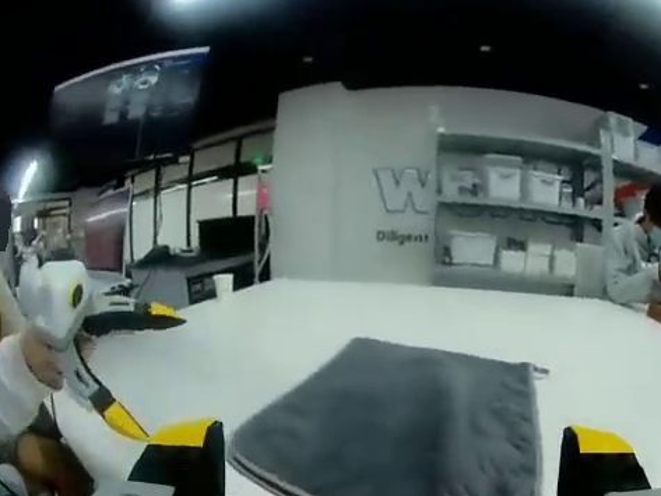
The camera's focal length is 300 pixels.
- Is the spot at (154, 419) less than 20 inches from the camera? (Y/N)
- Y
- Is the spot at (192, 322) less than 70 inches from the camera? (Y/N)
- Y
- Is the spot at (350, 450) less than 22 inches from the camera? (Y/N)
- Y
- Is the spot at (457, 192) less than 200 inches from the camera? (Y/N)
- Y
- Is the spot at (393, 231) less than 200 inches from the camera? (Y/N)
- Y
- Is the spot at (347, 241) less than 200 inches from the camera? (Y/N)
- Y
